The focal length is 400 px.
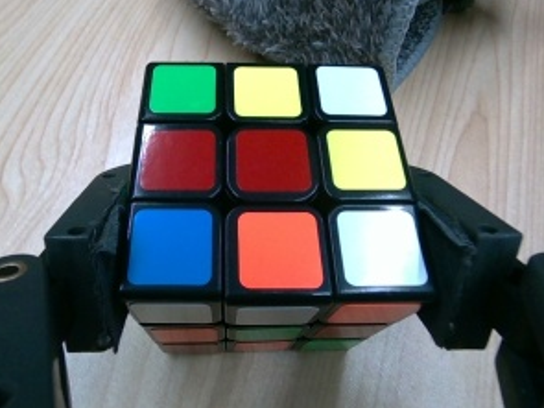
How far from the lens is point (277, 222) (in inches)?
2.98

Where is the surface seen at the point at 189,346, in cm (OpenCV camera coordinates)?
(-2.1, 3.6, 10.1)

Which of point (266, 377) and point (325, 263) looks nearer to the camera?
point (325, 263)

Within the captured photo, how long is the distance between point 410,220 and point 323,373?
6.0cm

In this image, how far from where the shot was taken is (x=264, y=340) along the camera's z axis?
0.10 m

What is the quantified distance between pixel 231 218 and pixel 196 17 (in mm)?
146

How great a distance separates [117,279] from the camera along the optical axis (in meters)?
0.07

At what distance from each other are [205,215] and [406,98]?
0.401 ft

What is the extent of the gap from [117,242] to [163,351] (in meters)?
0.05

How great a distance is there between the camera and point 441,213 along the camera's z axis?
0.08m

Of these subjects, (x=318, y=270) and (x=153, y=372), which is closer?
(x=318, y=270)

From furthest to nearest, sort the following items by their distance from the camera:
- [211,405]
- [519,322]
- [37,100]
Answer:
[37,100], [211,405], [519,322]

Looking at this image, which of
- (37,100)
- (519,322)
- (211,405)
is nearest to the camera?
(519,322)

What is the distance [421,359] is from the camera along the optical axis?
119 mm

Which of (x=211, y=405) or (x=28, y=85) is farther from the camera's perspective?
(x=28, y=85)

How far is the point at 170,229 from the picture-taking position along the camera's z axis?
0.07m

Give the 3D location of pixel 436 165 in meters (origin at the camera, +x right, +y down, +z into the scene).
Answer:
(0.060, -0.014, 0.153)

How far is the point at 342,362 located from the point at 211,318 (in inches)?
2.22

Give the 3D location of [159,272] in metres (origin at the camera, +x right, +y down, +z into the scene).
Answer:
(-0.020, 0.012, 0.069)

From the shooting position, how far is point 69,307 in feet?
0.22

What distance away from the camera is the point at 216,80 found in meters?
0.09

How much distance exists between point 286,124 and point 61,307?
0.186 feet

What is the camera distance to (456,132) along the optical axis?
16.1 centimetres
